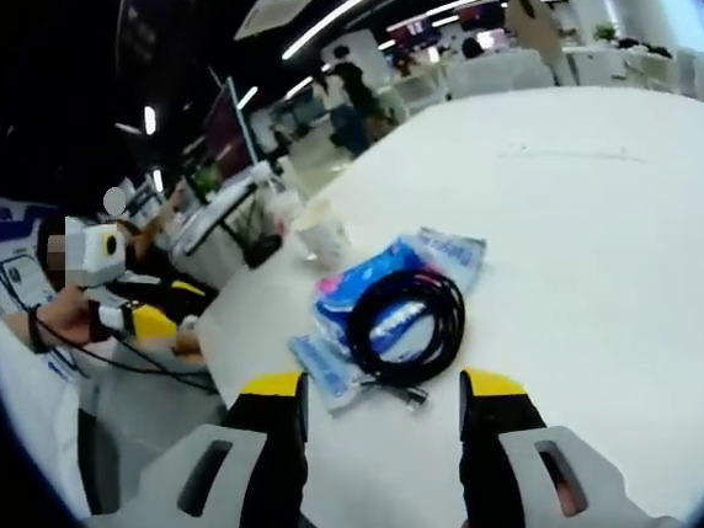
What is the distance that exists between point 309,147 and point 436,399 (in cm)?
475.5

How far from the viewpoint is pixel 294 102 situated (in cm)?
406.9

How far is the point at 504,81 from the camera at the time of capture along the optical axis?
0.712 m

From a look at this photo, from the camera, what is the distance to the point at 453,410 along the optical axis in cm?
16.0

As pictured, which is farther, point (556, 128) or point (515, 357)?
point (556, 128)

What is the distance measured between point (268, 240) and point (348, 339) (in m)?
0.378

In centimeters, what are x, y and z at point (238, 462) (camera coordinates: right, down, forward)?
(-3.1, 5.2, 4.9)

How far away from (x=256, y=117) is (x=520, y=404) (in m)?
5.293

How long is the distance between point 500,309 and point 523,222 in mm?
123

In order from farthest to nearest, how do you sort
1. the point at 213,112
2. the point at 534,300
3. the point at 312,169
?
the point at 312,169
the point at 213,112
the point at 534,300

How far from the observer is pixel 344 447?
0.178 m

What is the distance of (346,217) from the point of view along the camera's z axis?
1.604 feet

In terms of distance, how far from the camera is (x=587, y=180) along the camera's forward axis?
0.750 feet

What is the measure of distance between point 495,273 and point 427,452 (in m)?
0.173

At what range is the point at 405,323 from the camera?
23.1cm

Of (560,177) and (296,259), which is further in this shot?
(296,259)

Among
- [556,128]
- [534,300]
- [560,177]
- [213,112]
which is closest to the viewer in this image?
[534,300]

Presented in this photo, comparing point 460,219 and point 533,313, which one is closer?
point 533,313

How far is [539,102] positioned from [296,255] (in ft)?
2.516

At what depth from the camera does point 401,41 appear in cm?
249.6

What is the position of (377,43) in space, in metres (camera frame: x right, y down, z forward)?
(0.310, -3.481, 3.030)

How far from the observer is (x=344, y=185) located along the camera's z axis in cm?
63.6

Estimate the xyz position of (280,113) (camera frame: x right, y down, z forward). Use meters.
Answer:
(-1.398, -2.772, 4.169)
